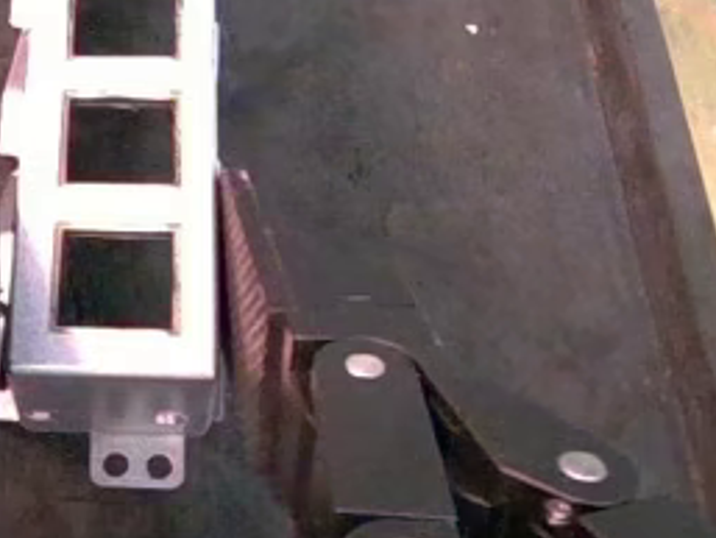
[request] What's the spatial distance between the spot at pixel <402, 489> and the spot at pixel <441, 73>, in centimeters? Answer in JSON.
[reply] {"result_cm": 18.6}
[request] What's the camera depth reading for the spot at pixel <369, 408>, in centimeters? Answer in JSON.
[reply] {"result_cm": 11.6}
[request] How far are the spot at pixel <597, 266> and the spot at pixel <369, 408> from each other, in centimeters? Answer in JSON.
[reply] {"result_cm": 19.0}
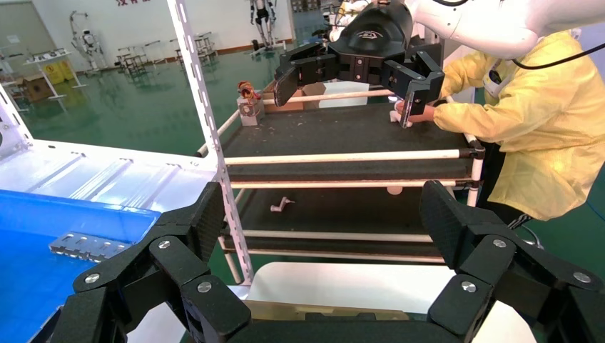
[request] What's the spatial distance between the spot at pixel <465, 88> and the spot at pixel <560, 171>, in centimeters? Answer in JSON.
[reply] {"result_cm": 70.7}
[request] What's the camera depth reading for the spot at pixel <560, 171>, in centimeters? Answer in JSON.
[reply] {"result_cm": 138.7}
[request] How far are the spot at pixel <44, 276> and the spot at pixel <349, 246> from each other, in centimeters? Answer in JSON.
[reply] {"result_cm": 111.0}
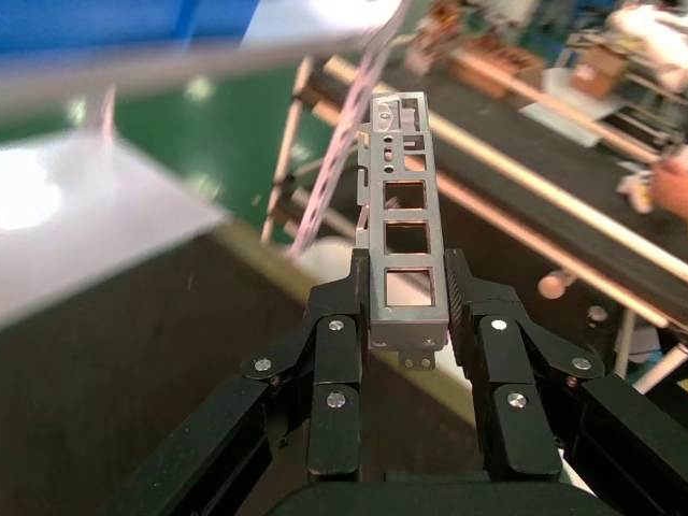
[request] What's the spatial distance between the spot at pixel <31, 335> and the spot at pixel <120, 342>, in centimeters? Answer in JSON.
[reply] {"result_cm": 6.9}
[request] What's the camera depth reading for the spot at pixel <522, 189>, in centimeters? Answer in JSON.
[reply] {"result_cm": 106.4}
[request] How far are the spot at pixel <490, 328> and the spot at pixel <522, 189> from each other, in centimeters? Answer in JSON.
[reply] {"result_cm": 103.8}
